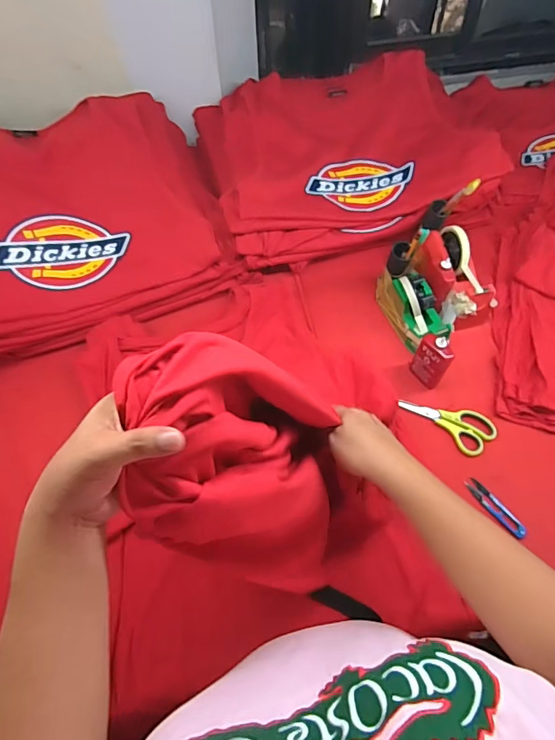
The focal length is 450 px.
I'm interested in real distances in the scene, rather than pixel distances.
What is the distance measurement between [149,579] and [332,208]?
2.352 ft

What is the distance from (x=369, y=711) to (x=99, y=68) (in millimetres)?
1090

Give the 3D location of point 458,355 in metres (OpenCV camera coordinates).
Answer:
(0.336, -0.026, 0.842)

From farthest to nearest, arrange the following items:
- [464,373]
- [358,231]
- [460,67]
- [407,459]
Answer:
1. [460,67]
2. [358,231]
3. [464,373]
4. [407,459]

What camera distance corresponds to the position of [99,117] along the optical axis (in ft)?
2.762

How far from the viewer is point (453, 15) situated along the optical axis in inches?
55.81

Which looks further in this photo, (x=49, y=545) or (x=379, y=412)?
(x=379, y=412)

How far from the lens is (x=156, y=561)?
2.026ft

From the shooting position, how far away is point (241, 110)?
36.76 inches

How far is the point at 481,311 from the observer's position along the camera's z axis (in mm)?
843

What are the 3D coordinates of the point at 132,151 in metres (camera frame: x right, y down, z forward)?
(-0.270, -0.407, 0.845)

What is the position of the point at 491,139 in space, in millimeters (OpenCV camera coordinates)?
(386, -416, 820)

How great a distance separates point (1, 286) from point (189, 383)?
0.605 m

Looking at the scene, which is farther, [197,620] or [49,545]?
[197,620]

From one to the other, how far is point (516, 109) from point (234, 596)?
1222 millimetres

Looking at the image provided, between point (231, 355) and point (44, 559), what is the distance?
206 millimetres

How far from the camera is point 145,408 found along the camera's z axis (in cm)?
34.7

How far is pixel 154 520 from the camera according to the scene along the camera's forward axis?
0.380 meters

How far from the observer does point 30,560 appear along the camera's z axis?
1.108 ft

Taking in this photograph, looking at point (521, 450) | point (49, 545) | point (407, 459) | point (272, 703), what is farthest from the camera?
point (521, 450)

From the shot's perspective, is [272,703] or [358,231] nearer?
[272,703]

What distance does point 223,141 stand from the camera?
3.032 feet

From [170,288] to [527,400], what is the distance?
2.139 feet
